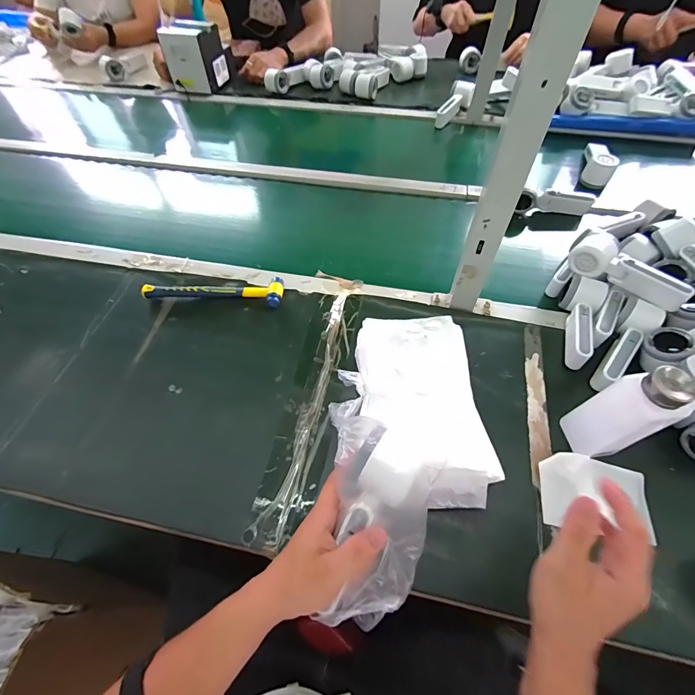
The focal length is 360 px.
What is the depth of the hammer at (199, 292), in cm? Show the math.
Edges: (144, 297), (284, 289)
Actual span across the line of sight ≈ 25.0 cm
Span in the image = sqrt((284 - 144)^2 + (297 - 289)^2) = 140 px
Depth = focal length * actual span / span in the image = 360 * 25.0 / 140 = 64.3 cm
